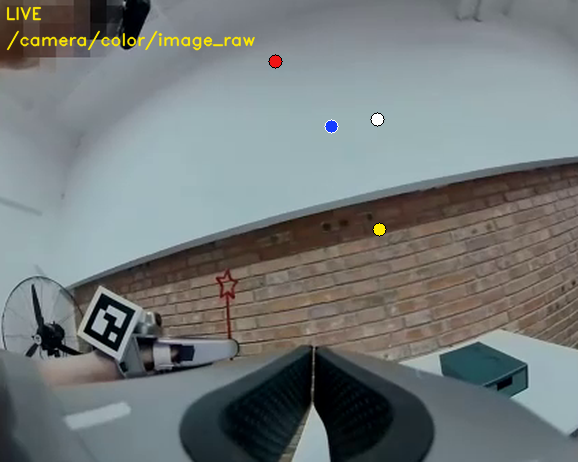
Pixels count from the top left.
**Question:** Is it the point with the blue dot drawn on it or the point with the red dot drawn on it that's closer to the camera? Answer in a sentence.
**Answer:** It looks like the point with the blue dot drawn on it is nearer.

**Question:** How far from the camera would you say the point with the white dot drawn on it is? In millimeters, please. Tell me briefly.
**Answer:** Roughly 795 millimetres from the viewpoint.

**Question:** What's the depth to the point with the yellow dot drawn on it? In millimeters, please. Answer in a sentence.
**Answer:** The depth is 813 millimetres.

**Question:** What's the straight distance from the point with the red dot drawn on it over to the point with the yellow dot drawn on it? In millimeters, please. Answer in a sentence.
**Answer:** The distance is about 1161 millimetres.

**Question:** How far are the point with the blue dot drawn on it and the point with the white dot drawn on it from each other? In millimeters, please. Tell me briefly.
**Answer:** Best guess: 205 millimetres.

